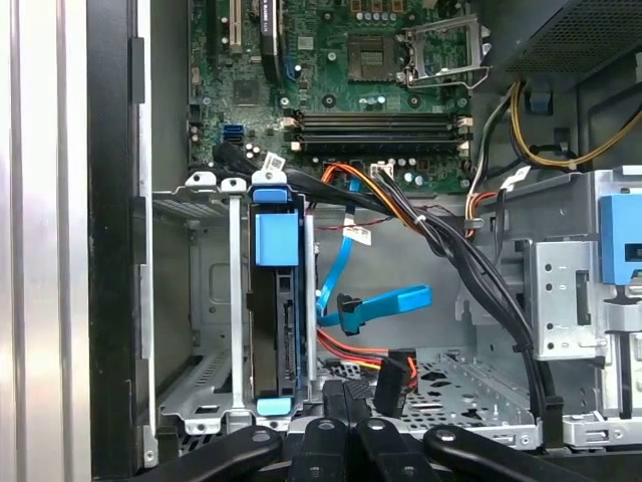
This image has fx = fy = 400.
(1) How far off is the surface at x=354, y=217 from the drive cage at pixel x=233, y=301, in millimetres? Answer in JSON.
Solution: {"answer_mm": 132}
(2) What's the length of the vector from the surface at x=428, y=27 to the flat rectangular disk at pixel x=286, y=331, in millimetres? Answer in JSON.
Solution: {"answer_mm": 290}
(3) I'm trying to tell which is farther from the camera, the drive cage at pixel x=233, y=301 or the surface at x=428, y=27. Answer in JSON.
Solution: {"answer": "surface at x=428, y=27"}
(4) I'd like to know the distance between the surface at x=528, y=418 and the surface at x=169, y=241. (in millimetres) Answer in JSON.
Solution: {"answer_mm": 255}
